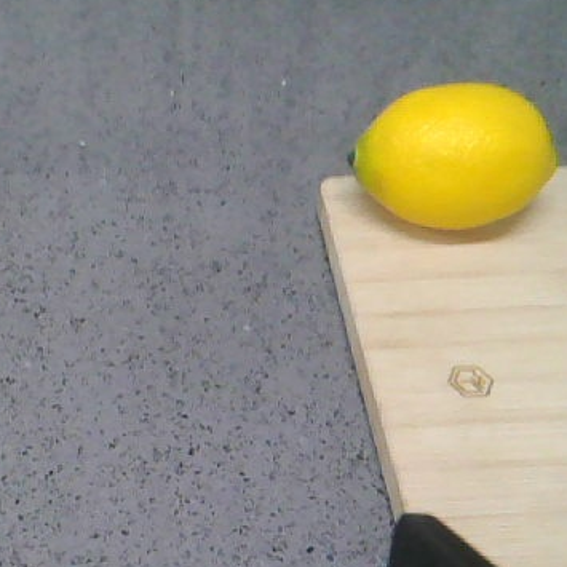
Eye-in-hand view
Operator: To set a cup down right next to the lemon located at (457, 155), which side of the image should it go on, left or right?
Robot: right
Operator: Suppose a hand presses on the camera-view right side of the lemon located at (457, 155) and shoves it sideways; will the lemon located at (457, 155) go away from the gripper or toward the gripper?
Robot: toward the gripper
